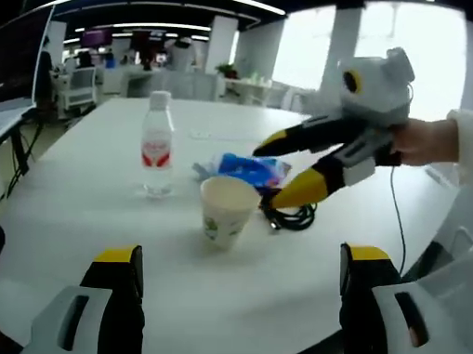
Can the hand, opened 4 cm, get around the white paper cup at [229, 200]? no
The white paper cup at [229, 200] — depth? ~25.5 cm
